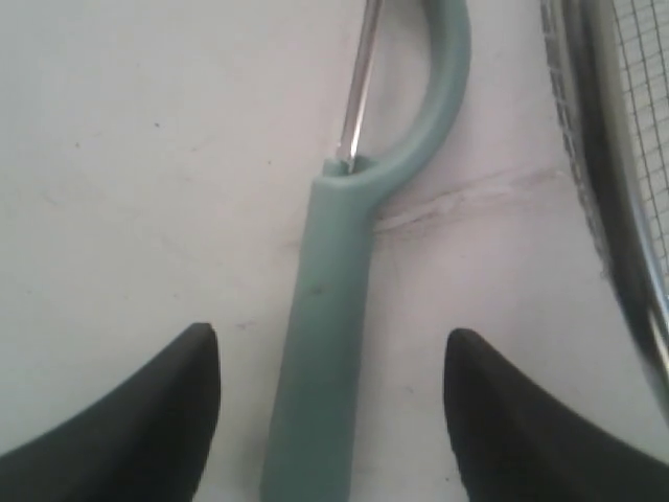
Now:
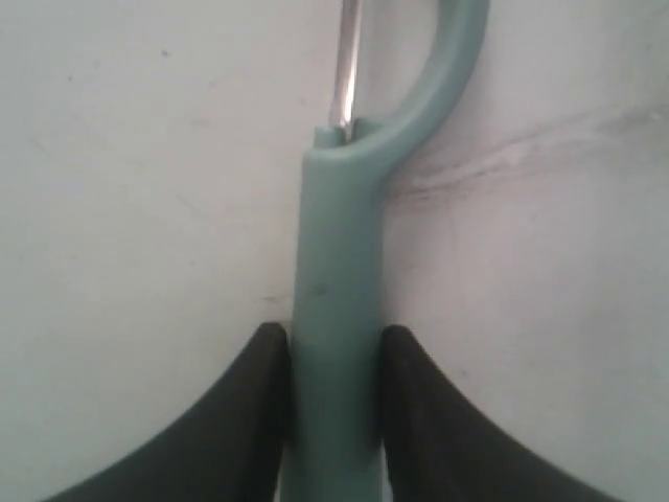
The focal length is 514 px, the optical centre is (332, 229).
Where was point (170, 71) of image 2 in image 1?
[163, 138]
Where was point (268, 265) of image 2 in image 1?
[241, 296]
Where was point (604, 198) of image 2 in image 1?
[521, 239]
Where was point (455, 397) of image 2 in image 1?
on the gripper
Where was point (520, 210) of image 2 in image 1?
[451, 250]
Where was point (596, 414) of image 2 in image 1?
hidden
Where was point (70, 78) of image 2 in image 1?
[80, 144]
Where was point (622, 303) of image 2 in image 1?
[541, 328]
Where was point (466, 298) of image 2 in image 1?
[410, 324]
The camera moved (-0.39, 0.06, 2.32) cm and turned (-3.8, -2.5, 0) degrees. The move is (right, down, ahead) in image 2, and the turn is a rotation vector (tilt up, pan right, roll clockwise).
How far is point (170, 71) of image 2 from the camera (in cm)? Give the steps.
In image 1: (163, 138)
Lens distortion: small
Corrected for the turn = (163, 138) rotated by (3.8, 2.5, 0) degrees = (185, 104)
Shift in y = 104 - 71 = 33 px
Pixels from centre = 104 - 229 = -125 px
Depth = (focal length * move down - pixels from centre * move ahead) / shift = (514 * 0.06 - (-125) * 2.32) / 33 = (30.84 - (-290)) / 33 = 320.84 / 33 = 9.7 cm
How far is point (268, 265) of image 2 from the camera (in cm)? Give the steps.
In image 1: (241, 296)
Lens distortion: small
Corrected for the turn = (241, 296) rotated by (3.8, 2.5, 0) degrees = (264, 261)
Shift in x = 264 - 268 = -4 px, too small to triangulate
Depth by eye ≈ 11.5 cm
